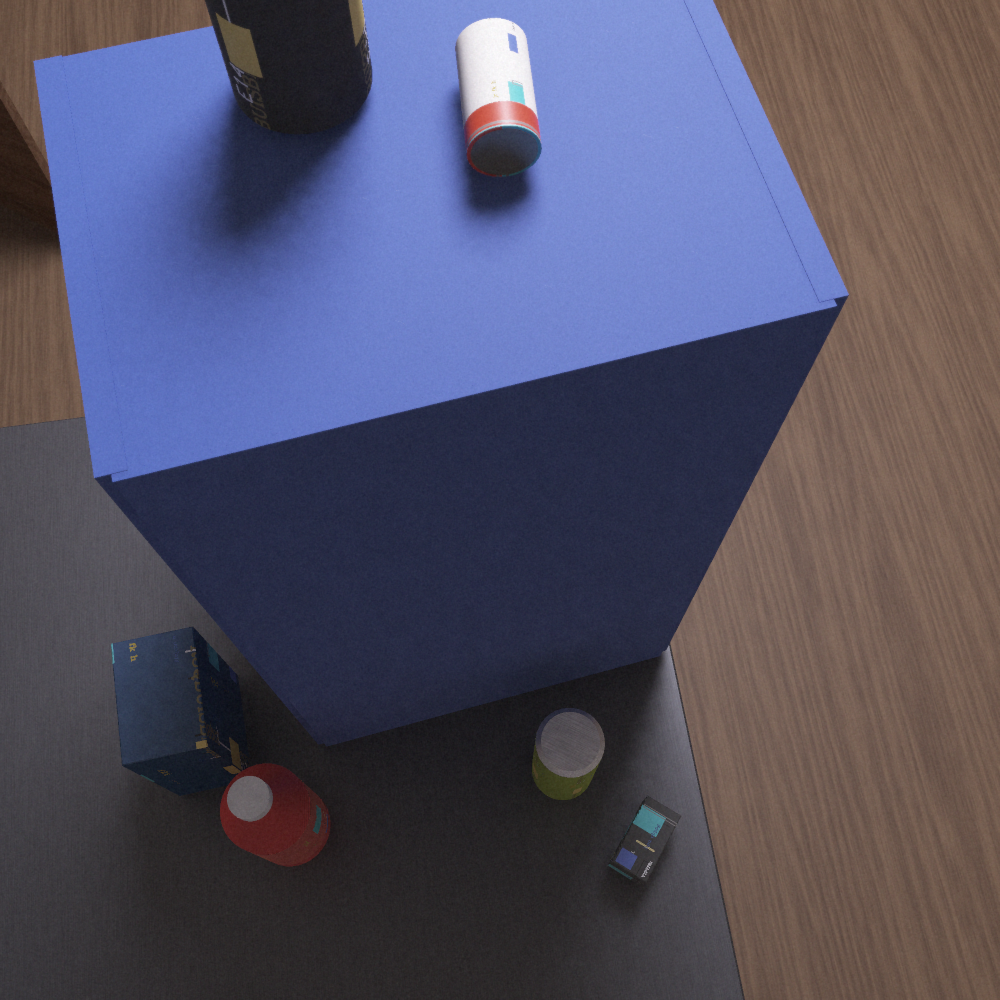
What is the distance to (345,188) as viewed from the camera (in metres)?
0.500

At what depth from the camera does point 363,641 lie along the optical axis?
2.394ft

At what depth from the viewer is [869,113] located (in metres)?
2.021

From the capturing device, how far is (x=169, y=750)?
0.824 metres

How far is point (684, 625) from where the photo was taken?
65.10 inches

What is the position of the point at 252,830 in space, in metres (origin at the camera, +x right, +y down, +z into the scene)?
(-0.180, 0.241, 0.813)

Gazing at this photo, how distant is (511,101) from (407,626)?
1.181 feet

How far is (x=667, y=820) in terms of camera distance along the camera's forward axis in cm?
91.7

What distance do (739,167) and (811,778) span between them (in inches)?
48.73

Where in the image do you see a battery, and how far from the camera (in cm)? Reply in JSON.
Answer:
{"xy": [497, 98], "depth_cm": 47.8}

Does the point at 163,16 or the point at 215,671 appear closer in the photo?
the point at 215,671

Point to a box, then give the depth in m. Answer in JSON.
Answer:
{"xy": [179, 712], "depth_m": 0.834}

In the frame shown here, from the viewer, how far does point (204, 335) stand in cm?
47.1

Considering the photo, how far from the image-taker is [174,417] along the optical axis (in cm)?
45.6

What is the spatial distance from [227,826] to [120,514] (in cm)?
36.8

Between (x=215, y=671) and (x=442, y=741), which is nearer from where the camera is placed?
(x=215, y=671)

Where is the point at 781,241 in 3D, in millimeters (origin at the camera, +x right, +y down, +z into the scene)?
(123, -113, 488)

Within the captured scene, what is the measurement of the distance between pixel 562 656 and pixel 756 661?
795 mm

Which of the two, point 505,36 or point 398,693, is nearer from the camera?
point 505,36
